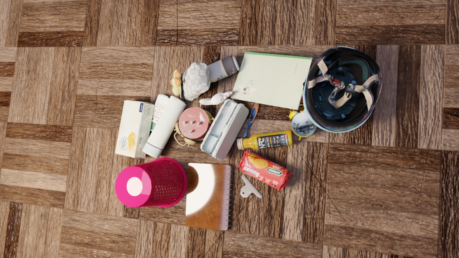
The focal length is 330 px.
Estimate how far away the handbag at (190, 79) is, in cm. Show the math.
Edge pixels: (170, 81), (210, 81)
Actual span across the view ≈ 13.7 cm
Apparent span = 210 − 170 = 40 px
Distance from the camera = focal length × actual span / apparent span = 330 × 13.7 / 40 = 113.0 cm
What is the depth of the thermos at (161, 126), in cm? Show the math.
Edge pixels: (179, 98), (149, 155)
Actual span across the view ≈ 23.5 cm
Apparent span = √((179 − 149)² + (155 − 98)²) = 64 px
Distance from the camera = focal length × actual span / apparent span = 330 × 23.5 / 64 = 121.2 cm
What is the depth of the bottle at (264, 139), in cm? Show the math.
Edge pixels: (236, 144), (292, 137)
Actual span across the view ≈ 18.9 cm
Apparent span = √((292 − 236)² + (144 − 137)²) = 56 px
Distance from the camera = focal length × actual span / apparent span = 330 × 18.9 / 56 = 111.4 cm
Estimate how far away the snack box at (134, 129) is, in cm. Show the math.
Edge pixels: (139, 101), (129, 157)
Actual span across the view ≈ 21.2 cm
Apparent span = √((139 − 129)² + (157 − 101)²) = 57 px
Distance from the camera = focal length × actual span / apparent span = 330 × 21.2 / 57 = 122.7 cm
